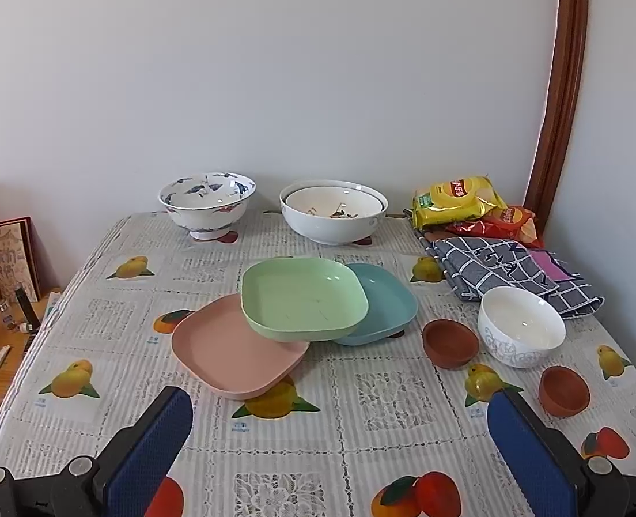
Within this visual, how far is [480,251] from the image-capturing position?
1.821ft

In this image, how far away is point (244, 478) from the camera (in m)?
0.260

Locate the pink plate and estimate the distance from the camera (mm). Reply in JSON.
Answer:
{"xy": [231, 355], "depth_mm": 383}

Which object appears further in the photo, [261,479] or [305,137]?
[305,137]

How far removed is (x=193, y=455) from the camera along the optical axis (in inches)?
10.82

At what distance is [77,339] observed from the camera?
0.382 meters

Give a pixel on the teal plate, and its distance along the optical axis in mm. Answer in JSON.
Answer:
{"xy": [383, 304], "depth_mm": 472}

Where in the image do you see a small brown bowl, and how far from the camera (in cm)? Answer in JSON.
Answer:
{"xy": [449, 343], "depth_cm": 40.0}

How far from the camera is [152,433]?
0.081 m

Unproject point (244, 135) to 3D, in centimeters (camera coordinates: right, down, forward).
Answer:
(-14.9, -24.8, 67.6)

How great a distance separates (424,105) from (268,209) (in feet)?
1.308

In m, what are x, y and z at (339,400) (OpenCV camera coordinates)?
(0.021, 0.145, 0.343)

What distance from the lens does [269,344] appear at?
39.6 cm

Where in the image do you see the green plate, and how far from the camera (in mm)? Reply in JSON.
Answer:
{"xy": [301, 299], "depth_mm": 433}

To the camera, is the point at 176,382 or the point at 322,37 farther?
the point at 322,37

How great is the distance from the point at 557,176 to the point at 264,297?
0.741 m

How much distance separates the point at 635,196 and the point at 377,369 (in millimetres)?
612

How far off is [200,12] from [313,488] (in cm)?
76.7

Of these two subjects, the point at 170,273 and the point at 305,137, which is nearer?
the point at 170,273

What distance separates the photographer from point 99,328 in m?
0.405

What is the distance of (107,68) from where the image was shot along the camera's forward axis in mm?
562

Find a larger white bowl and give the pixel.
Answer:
(332, 211)

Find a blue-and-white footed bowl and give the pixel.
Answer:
[206,204]
